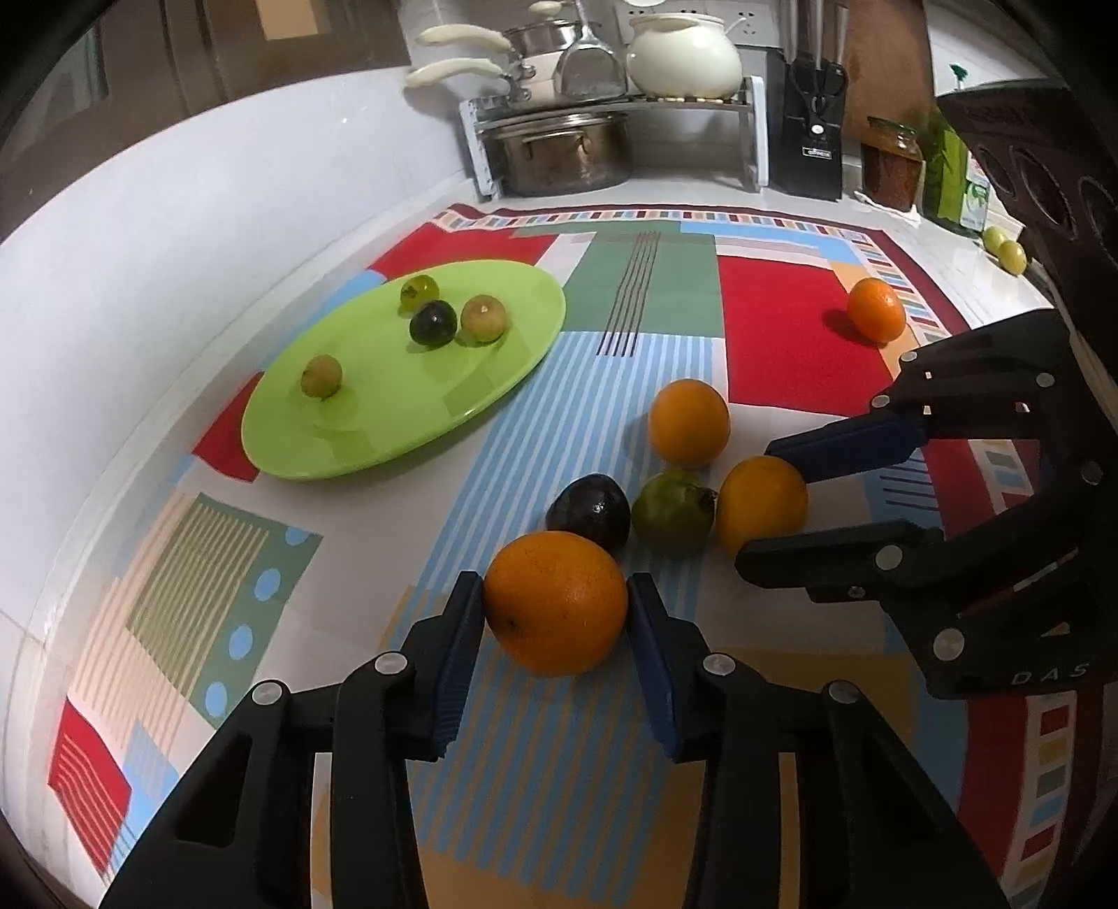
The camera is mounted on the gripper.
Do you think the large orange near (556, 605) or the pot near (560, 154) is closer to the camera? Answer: the large orange
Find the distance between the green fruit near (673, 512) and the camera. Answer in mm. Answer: 125 millimeters
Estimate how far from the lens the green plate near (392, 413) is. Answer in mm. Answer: 213 millimeters
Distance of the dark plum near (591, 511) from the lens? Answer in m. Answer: 0.130 meters
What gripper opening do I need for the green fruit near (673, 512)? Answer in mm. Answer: 25 millimeters
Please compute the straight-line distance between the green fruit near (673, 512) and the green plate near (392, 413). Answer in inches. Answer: 6.1 inches
